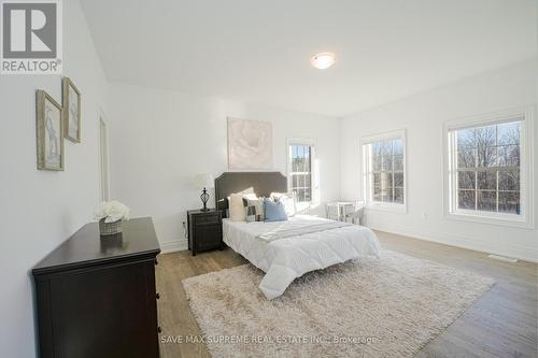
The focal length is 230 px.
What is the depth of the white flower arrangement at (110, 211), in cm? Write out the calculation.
Endpoints: (95, 212), (129, 212)
True span ≈ 22.8 cm
Apparent span = 129 - 95 = 34 px
Depth = focal length * true span / apparent span = 230 * 22.8 / 34 = 154.2 cm
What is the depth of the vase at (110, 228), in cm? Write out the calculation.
Endpoints: (99, 227), (122, 227)
True span ≈ 15.9 cm
Apparent span = 122 - 99 = 23 px
Depth = focal length * true span / apparent span = 230 * 15.9 / 23 = 159.0 cm
